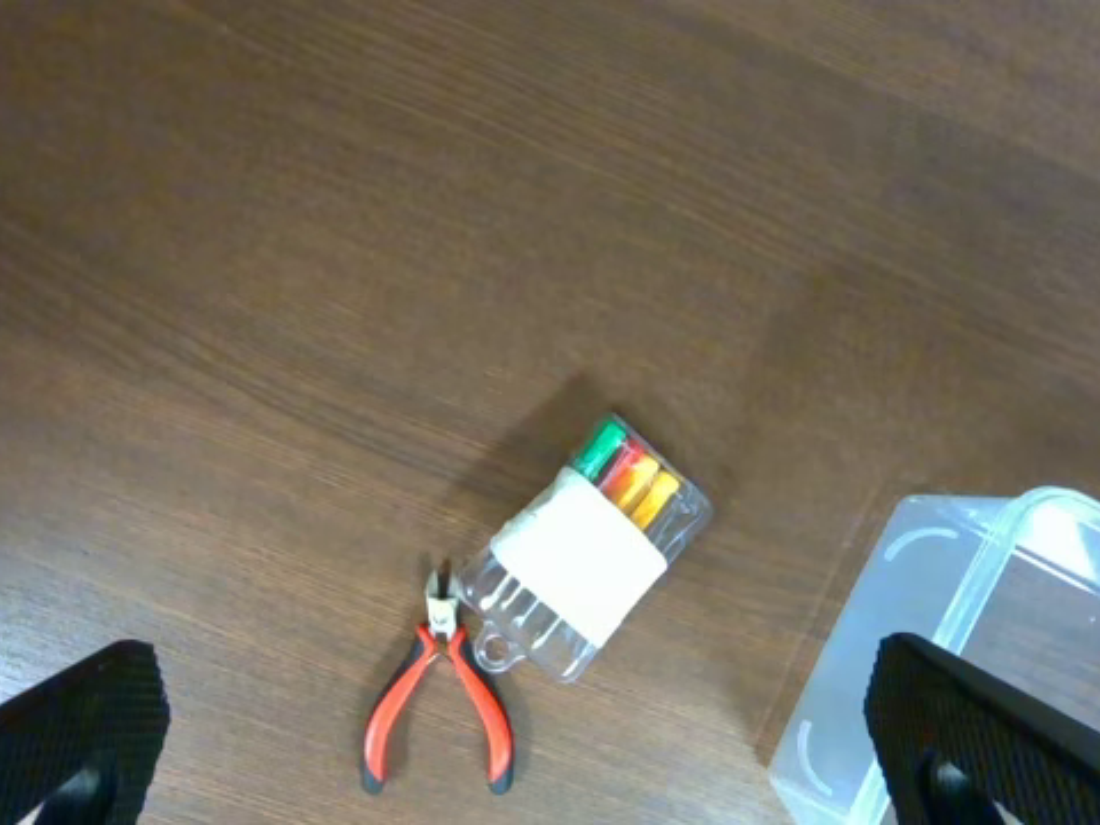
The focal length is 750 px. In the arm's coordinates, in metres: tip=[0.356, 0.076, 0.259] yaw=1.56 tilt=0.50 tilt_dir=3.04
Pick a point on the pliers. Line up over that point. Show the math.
Pliers: at (441, 629)
Spot straight below the gripper: (492, 507)
Gap right in the image ≈ -0.023 m
Gap up in the image ≈ -0.057 m
Image right, in the arm's axes = (cos(yaw), sin(yaw)) = (cos(1.56), sin(1.56)) = (0.011, 1.000)
Image up, in the arm's axes = (-sin(yaw), cos(yaw)) = (-1.000, 0.011)
Move = gap right · image right + gap up · image up = -0.023 · (0.011, 1.000) + (-0.057) · (-1.000, 0.011) = (0.057, -0.024) m
Goal = tip + move = (0.356, 0.076) + (0.057, -0.024) = (0.413, 0.052) m
Distance to move = √(0.057² + (-0.024)²) = 0.062 m
Lined up before moving (within 0.02 m)? 0.062 ≥ 0.02, so no
